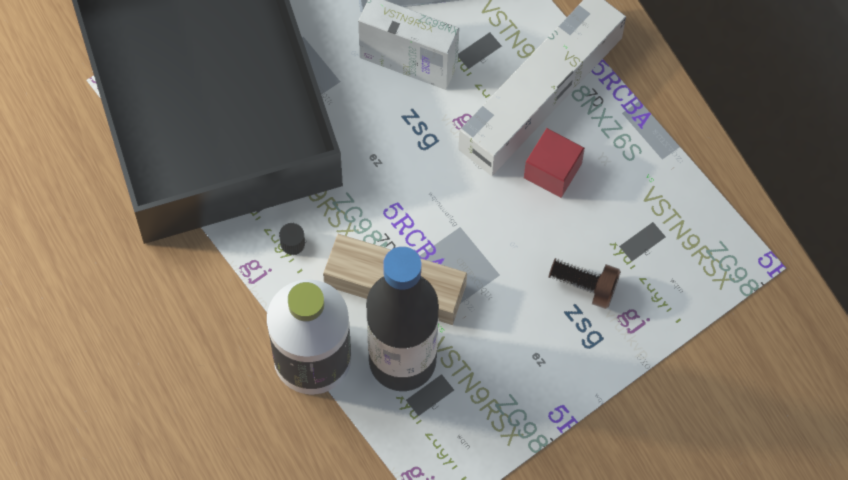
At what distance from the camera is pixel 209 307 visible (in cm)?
197.2

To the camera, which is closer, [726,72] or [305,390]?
[305,390]

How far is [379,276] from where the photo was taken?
194.7 centimetres

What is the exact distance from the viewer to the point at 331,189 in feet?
6.605

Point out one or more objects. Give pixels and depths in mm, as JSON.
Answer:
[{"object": "bottle", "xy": [402, 323], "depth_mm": 1799}]

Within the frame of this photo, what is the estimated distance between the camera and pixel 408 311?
1.789 metres

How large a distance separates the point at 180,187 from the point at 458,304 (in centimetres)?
27.7

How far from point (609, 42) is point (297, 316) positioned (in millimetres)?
433

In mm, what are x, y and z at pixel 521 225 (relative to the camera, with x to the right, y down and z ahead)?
(88, -13, 2002)

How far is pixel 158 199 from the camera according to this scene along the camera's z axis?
2.005 m

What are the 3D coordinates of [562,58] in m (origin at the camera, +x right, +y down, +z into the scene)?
(0.126, -0.165, 2.015)

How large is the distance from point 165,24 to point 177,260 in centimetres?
23.6

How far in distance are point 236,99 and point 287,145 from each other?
6.7 cm

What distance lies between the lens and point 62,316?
196.8 centimetres

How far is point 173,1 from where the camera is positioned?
2.080m

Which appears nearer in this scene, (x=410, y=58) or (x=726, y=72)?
(x=410, y=58)

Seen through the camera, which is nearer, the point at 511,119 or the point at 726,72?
the point at 511,119

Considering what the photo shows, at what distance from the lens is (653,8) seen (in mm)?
2738
